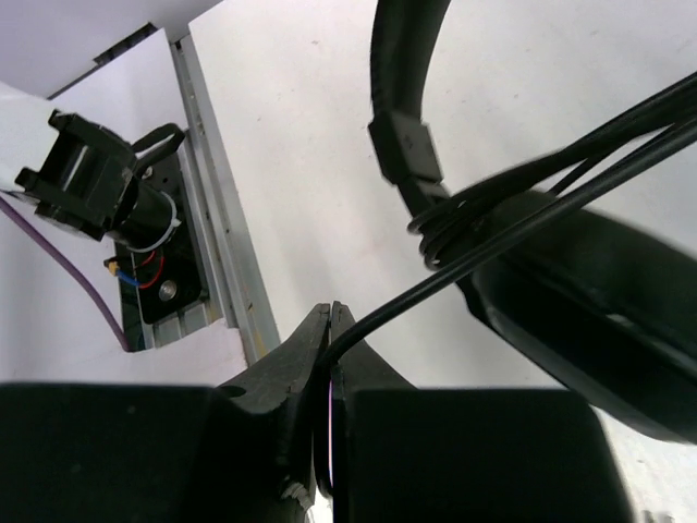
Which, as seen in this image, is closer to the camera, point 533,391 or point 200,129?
point 533,391

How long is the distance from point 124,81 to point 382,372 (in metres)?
0.607

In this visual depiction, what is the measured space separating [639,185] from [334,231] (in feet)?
0.764

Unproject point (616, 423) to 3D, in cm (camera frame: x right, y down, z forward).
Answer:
(16.5, 9.6, 26.0)

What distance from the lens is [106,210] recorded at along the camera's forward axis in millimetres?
330

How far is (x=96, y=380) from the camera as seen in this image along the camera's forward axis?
0.409m

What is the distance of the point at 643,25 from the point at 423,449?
0.436 metres

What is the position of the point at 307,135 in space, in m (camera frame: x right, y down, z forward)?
(-0.040, -0.130, 0.418)

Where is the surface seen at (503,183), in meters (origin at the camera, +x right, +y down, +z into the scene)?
(0.044, -0.024, 0.121)

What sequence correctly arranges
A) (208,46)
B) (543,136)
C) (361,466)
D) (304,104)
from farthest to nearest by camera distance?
(208,46)
(304,104)
(543,136)
(361,466)

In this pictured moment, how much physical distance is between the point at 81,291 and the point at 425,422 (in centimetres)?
51.5

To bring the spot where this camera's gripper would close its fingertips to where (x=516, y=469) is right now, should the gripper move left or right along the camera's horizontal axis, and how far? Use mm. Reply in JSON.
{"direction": "right", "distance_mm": 19}

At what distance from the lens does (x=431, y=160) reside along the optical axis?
0.159 meters

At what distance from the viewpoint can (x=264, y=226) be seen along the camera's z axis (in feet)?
1.314

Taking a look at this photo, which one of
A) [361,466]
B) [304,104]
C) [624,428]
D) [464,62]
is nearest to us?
[361,466]

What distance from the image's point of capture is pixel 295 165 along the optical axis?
0.411 m

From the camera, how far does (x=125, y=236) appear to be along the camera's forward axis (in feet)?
1.284

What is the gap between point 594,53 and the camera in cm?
34.5

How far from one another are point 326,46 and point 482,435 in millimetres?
487

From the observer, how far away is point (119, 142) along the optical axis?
13.07 inches

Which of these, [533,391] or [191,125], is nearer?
[533,391]

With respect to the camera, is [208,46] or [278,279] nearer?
[278,279]

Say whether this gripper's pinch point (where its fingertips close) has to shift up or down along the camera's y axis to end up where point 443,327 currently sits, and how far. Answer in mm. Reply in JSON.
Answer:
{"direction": "down", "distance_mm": 27}

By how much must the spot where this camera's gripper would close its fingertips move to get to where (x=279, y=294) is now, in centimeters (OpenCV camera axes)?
(-5.4, 0.7, 22.1)

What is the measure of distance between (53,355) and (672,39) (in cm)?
62.7

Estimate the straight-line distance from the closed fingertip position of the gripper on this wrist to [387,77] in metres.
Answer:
0.086

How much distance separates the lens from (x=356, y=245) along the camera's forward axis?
361 mm
